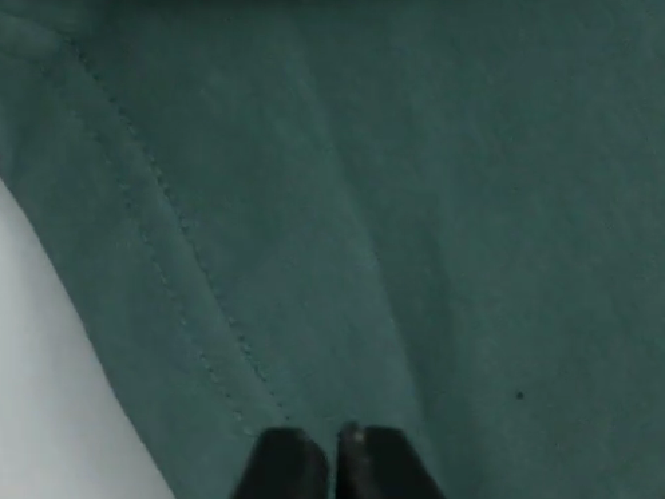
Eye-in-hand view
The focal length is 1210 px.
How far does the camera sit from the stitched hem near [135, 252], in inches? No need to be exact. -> 7 in
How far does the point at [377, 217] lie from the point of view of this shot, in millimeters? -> 183 mm
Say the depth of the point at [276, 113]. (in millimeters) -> 181 mm
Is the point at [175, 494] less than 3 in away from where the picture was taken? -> no
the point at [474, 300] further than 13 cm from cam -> yes
